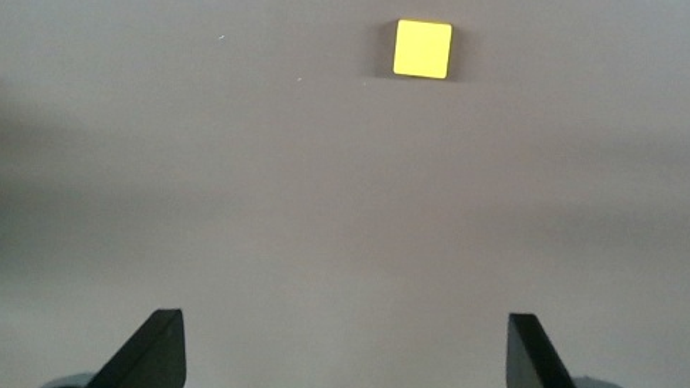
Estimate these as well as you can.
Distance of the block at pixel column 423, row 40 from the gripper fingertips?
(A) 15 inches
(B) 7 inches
A

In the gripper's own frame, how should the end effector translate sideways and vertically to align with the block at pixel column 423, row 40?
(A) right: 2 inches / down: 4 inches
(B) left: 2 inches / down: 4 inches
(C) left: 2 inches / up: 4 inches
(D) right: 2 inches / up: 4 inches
D

